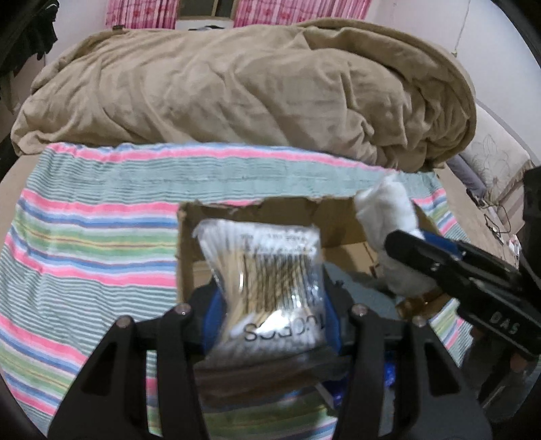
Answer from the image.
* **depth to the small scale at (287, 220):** Not in the image
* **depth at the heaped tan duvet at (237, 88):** 27.0cm
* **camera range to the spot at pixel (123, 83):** 23.3cm
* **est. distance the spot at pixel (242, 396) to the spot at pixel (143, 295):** 12.8cm
